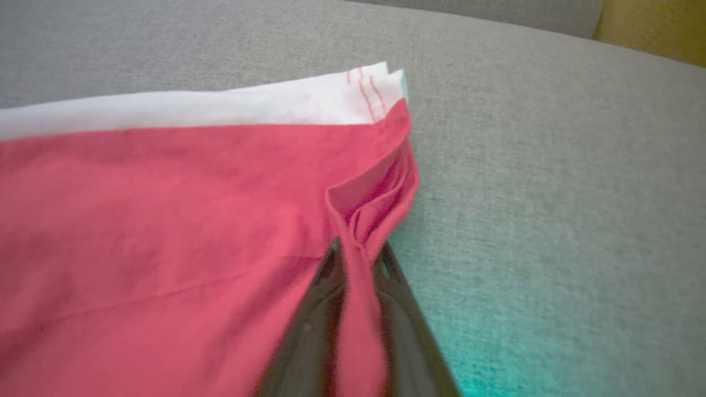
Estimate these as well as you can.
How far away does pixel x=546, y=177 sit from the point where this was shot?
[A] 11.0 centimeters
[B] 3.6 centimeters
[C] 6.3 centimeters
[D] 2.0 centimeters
A
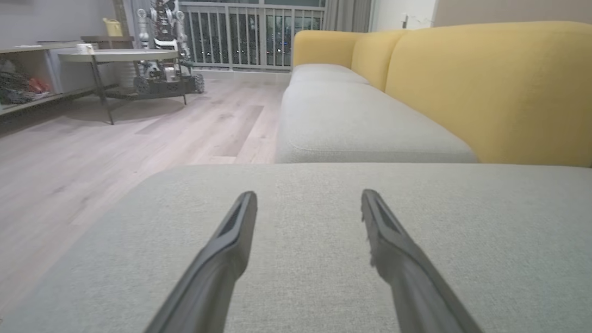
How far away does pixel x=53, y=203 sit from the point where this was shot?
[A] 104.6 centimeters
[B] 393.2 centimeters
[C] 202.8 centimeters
A
